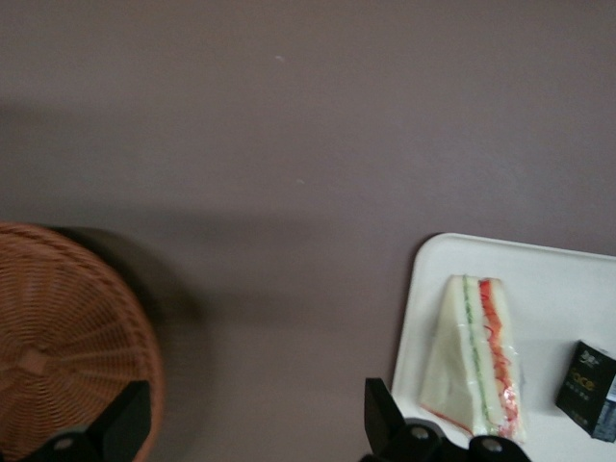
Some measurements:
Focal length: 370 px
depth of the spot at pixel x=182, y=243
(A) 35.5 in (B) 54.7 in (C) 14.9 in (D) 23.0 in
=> (C) 14.9 in
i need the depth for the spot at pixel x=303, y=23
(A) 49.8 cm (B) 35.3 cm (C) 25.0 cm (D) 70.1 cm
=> (B) 35.3 cm
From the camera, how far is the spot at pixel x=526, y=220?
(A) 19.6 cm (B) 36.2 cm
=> (B) 36.2 cm
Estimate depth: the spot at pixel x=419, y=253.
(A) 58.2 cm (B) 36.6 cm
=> (B) 36.6 cm
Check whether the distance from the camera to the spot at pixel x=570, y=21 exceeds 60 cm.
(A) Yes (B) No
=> (B) No
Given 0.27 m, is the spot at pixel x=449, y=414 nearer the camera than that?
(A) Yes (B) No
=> (B) No
